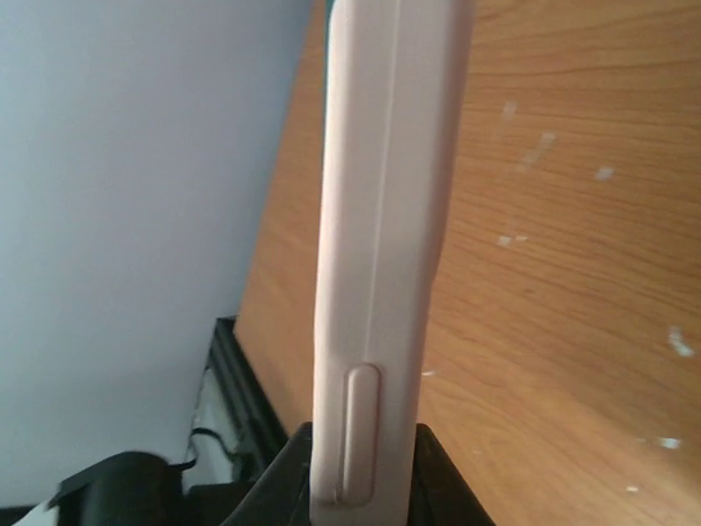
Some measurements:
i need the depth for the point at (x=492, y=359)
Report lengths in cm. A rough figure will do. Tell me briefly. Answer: Measured from the camera, the point at (x=492, y=359) is 23 cm away.
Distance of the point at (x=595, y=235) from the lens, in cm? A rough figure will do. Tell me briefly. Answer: The depth of the point at (x=595, y=235) is 19 cm.
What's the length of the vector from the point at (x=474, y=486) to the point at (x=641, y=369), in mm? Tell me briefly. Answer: The Euclidean distance from the point at (x=474, y=486) to the point at (x=641, y=369) measures 97 mm.
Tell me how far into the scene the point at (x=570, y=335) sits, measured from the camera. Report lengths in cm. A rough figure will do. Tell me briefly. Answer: Seen from the camera, the point at (x=570, y=335) lies at a depth of 19 cm.
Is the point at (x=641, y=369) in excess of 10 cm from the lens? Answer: Yes.
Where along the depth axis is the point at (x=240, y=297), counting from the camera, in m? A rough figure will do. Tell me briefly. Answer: From the viewpoint of this photo, the point at (x=240, y=297) is 0.66 m away.
